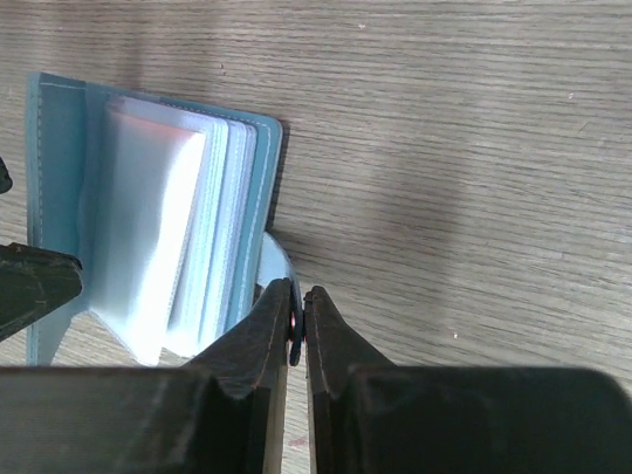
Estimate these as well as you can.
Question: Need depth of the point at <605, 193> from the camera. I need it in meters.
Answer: 0.138 m.

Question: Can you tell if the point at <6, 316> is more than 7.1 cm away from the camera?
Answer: Yes.

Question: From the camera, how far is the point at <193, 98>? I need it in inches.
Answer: 7.2 in.

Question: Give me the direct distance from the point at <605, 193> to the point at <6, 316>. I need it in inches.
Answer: 7.0 in.

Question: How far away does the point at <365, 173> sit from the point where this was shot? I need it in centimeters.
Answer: 16.3 cm.

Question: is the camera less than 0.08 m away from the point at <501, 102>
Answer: No.

